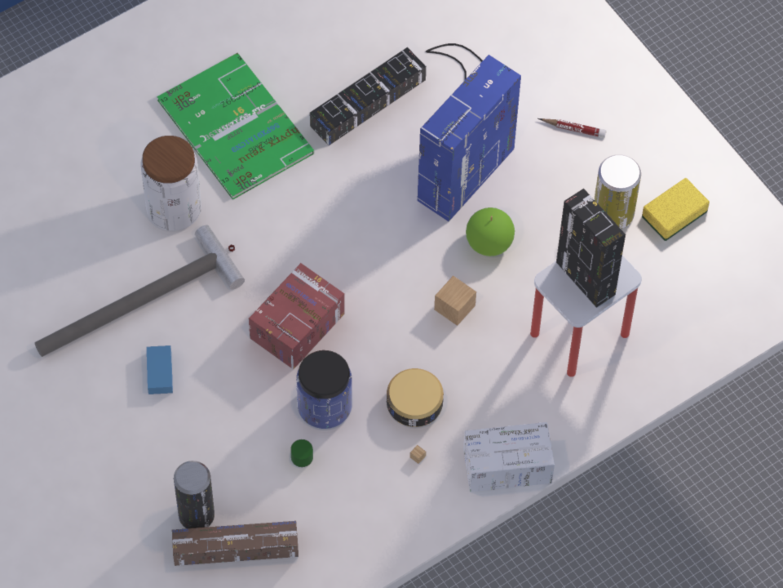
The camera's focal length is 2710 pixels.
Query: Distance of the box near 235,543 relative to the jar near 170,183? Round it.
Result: 0.6 m
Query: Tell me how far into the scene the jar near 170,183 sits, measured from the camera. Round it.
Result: 4.1 m
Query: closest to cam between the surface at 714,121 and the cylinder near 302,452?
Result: The cylinder near 302,452
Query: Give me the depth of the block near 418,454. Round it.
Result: 4.0 m
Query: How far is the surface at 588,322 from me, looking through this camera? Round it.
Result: 4.0 m
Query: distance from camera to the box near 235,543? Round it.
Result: 3.9 m
